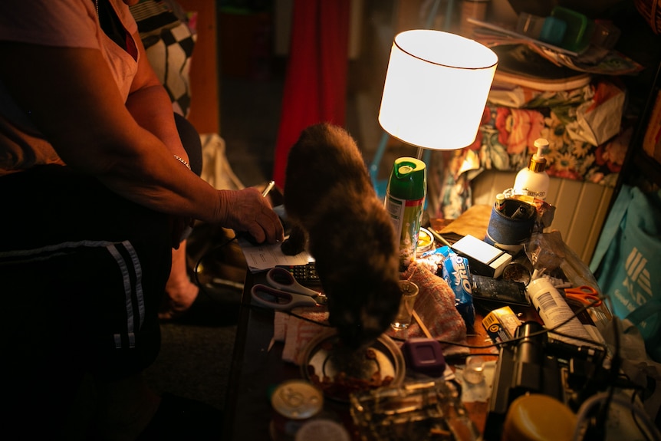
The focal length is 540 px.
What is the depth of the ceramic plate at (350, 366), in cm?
94.0
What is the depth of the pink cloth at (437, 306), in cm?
107.0
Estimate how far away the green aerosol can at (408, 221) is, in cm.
120.1
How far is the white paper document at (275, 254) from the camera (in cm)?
124.4
